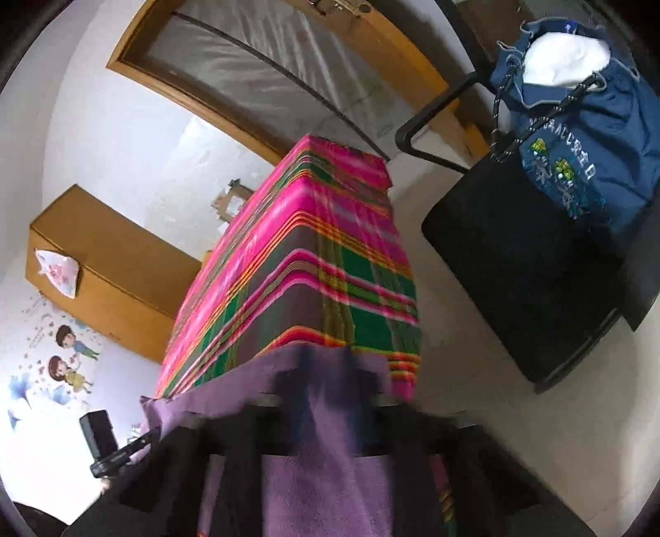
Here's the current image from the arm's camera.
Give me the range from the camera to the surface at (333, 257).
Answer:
23.1 centimetres
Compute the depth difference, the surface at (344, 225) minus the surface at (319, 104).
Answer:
-104.0 centimetres
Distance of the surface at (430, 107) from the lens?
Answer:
42.1 centimetres
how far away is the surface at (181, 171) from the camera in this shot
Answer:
127.9 centimetres
